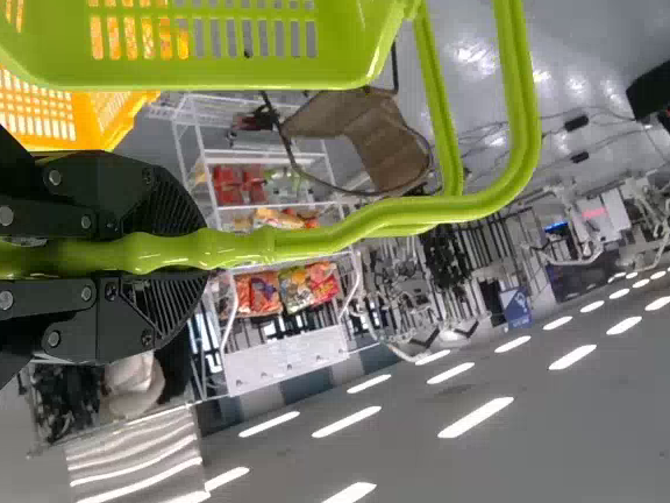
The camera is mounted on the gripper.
Is the surface at x=176, y=169 nearer to the point the photo was taken from than the surface at x=30, y=494?
Yes.
Which has the larger depth value, the surface at x=1, y=433 or the surface at x=636, y=47?
The surface at x=1, y=433.
Any idea how far the surface at x=30, y=494 is from the surface at x=620, y=93?
6.33 m.
Of the surface at x=474, y=394 and the surface at x=632, y=430, which is a longer way from the camera?
The surface at x=474, y=394.
Using depth, how far is the surface at x=1, y=433 from the surface at x=474, y=394?
5.39 m.
Where along the depth axis is the surface at x=620, y=93, counting from the camera?
3.78 m.
